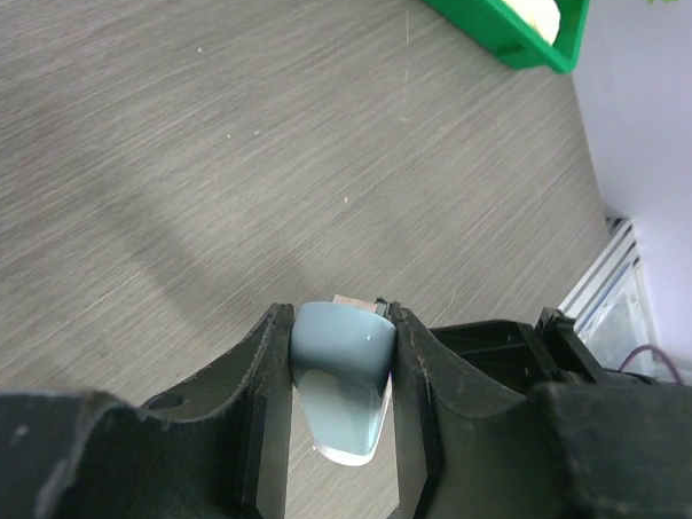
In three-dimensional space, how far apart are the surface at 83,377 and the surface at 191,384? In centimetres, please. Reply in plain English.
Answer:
The straight-line distance between the surface at 83,377 and the surface at 191,384 is 24.4 cm.
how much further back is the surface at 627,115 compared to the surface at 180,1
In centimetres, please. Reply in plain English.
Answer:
The camera's distance to the surface at 627,115 is greater than its distance to the surface at 180,1 by 28.2 cm.
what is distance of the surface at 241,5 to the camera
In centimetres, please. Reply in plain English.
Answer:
The distance from the camera to the surface at 241,5 is 31.1 cm.
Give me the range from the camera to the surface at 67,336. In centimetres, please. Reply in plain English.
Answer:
The camera depth at the surface at 67,336 is 27.1 cm.
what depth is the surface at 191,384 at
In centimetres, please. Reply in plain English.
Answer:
By my estimate, the surface at 191,384 is 8.2 cm from the camera.
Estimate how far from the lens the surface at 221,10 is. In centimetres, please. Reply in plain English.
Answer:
Looking through the camera, the surface at 221,10 is about 30.4 cm away.
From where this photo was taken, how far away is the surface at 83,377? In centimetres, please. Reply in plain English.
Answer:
From the viewpoint of this photo, the surface at 83,377 is 27.8 cm away.
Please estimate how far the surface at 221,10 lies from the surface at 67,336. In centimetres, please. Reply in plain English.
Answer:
As the crow flies, the surface at 221,10 to the surface at 67,336 is 23.3 cm.
